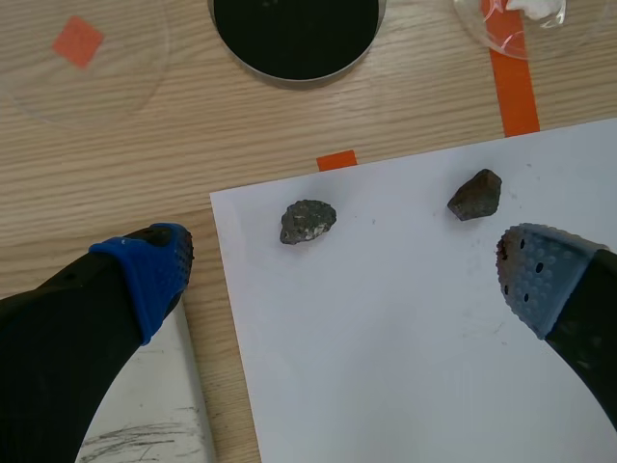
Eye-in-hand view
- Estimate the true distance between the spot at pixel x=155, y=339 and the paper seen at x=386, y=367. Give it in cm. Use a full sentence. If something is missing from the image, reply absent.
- The vector from the spot at pixel x=155, y=339 to the paper seen at x=386, y=367 has a length of 12 centimetres.
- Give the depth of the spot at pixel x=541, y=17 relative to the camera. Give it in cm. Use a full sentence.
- Relative to the camera, the spot at pixel x=541, y=17 sits at a depth of 20 centimetres.
